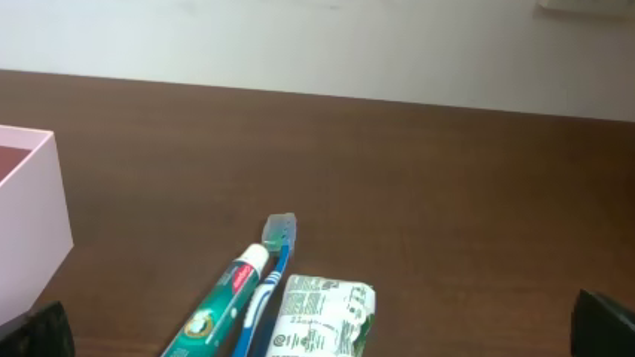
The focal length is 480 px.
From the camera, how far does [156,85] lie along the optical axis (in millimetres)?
591

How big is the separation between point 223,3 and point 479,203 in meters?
0.361

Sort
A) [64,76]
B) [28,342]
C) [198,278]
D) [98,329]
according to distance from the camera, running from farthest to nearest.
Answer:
[64,76] > [198,278] > [98,329] > [28,342]

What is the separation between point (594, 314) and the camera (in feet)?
0.279

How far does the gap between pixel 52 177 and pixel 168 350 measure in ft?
0.448

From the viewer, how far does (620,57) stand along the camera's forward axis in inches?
24.92

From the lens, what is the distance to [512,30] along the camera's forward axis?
60.1 centimetres

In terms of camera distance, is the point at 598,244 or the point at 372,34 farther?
the point at 372,34

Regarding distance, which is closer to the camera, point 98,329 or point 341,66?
point 98,329

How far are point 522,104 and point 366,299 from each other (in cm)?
47.4

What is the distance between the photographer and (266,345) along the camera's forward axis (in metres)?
0.276

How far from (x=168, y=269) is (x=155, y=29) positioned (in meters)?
0.344

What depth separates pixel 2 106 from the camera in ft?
1.637

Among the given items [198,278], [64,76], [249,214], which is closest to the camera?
[198,278]

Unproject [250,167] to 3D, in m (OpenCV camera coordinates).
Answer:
(-0.064, -0.011, 0.461)

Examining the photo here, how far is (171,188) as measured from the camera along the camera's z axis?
417mm

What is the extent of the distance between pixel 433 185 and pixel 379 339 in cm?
20.5

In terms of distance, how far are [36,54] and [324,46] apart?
0.354 meters

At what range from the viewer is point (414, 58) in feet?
2.008

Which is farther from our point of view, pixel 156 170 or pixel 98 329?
pixel 156 170

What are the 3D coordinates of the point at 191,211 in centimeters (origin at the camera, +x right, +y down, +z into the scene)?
(-10.4, 2.7, 39.5)

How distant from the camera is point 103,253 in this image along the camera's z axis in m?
0.341

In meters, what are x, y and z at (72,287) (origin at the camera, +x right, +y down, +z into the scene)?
(-0.160, 0.071, 0.312)
